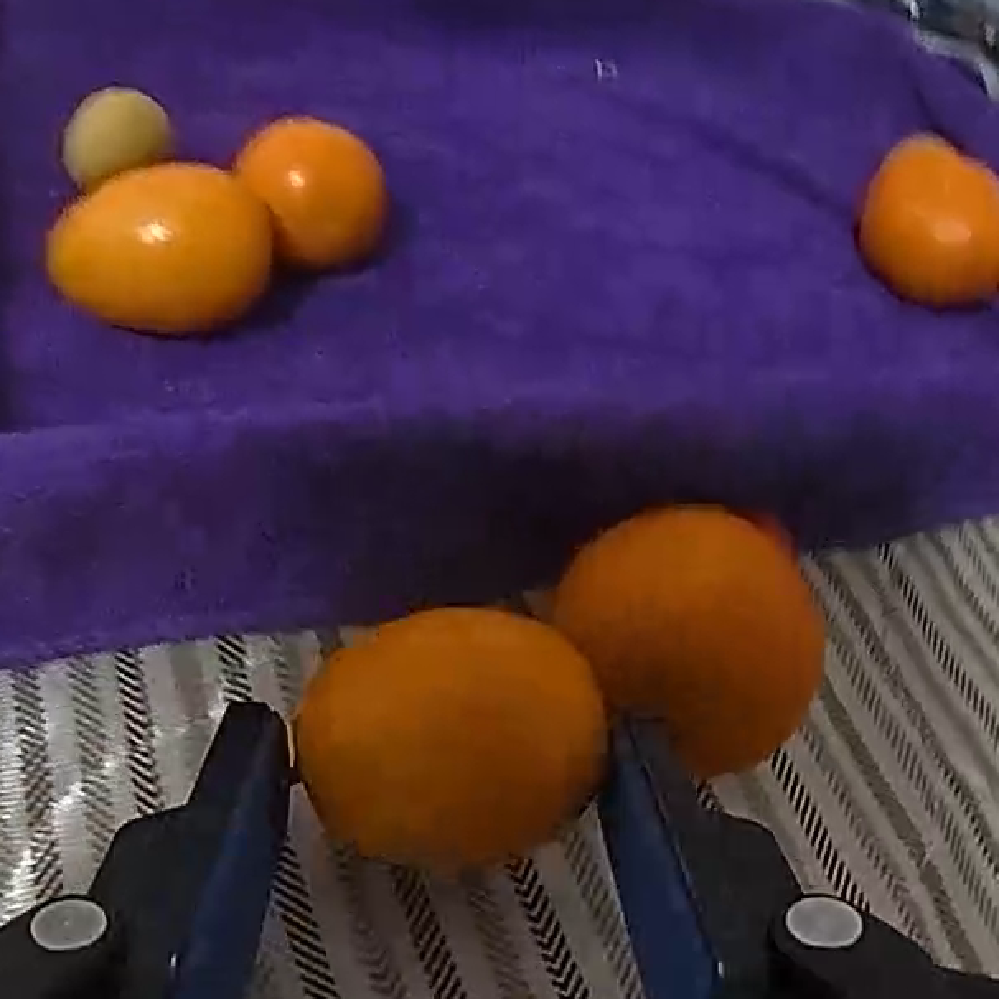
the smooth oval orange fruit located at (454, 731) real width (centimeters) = 3.5
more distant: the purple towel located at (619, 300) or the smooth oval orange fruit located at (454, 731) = purple towel
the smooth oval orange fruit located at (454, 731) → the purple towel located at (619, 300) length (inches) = 5.4
